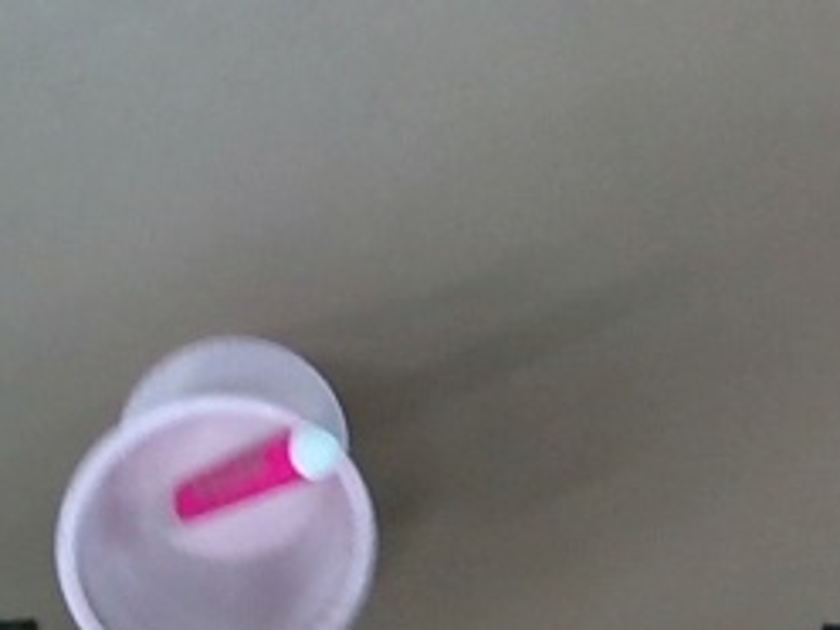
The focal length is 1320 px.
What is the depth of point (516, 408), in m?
0.498
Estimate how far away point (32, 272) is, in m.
0.462
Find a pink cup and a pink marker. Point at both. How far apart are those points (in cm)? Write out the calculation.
Pink cup: at (218, 607), depth ≈ 43.4 cm
Pink marker: at (299, 455), depth ≈ 38.6 cm
Offset across the image ≈ 7.1 cm
Depth offset = 43.4 − 38.6 = 4.8 cm
Total distance = √(offset across the image² + depth offset²) = √(7.1² + 4.8²) = 8.6 cm
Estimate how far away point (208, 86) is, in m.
0.465
